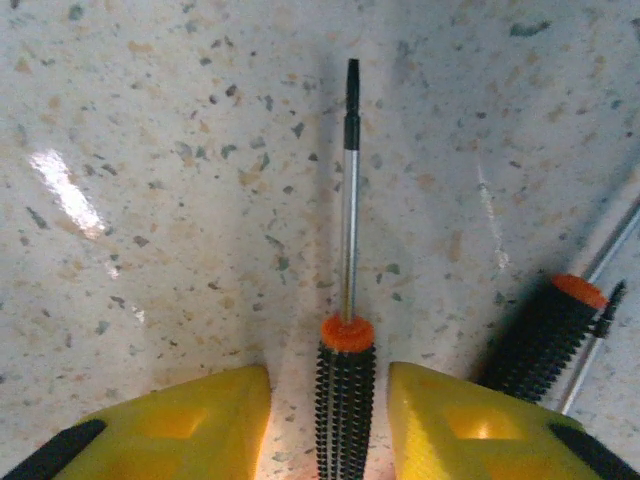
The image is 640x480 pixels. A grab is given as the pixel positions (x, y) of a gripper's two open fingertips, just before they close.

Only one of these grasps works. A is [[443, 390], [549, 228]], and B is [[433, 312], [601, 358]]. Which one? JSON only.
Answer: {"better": "B", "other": "slips"}

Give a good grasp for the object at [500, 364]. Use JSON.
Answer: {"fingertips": [[483, 294], [574, 359]]}

